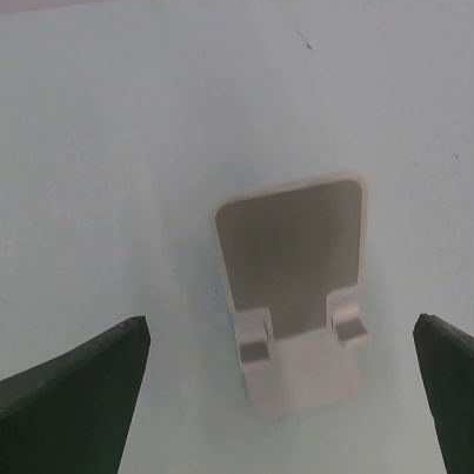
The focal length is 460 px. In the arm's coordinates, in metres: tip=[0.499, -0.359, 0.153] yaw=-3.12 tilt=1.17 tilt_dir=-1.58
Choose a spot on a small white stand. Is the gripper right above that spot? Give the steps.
Small white stand: at (288, 239)
Going straight down, the gripper lands at: (266, 351)
Gap right in the image ≈ 0.006 m
Gap up in the image ≈ 0.037 m
Image right, in the arm's axes = (cos(yaw), sin(yaw)) = (cos(-3.12), sin(-3.12)) = (-1.000, -0.022)
Image up, in the arm's axes = (-sin(yaw), cos(yaw)) = (0.022, -1.000)
Move = gap right × image right + gap up × image up = 0.006 × (-1.000, -0.022) + 0.037 × (0.022, -1.000) = (-0.005, -0.037) m
Target = tip + move = (0.499, -0.359) + (-0.005, -0.037) = (0.494, -0.396) m
Length of the move = √((-0.005)² + (-0.037)²) = 0.037 m
Lined up (within 0.02 m)? 0.037 ≥ 0.02, so no
